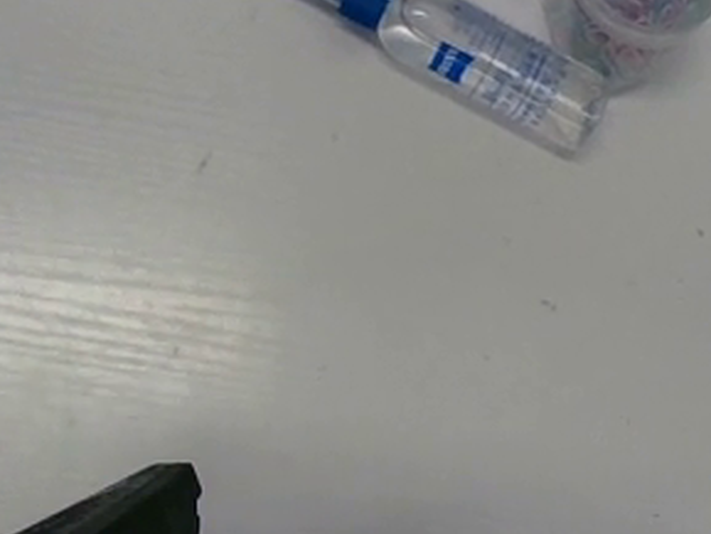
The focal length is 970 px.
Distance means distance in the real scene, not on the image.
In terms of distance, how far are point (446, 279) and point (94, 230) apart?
0.426ft

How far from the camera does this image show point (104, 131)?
0.37 m

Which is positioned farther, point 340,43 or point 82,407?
point 340,43

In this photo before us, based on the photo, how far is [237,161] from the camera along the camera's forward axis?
374 mm

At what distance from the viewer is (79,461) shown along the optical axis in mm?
350

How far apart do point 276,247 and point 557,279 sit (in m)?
0.11

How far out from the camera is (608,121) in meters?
0.40

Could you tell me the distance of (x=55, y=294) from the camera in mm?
357

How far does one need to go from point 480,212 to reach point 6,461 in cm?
19.6

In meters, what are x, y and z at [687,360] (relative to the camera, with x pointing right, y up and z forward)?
(0.140, -0.039, 0.394)

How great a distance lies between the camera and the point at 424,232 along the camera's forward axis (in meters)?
0.38

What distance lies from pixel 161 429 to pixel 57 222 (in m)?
0.08

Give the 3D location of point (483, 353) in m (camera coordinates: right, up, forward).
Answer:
(0.051, -0.034, 0.380)

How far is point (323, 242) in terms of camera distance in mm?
375

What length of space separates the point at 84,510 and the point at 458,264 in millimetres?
272

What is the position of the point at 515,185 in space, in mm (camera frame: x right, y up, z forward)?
(65, 32, 391)

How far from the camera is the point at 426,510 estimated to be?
1.205 feet

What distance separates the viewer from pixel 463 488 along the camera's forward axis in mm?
371

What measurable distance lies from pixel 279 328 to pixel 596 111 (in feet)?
0.48
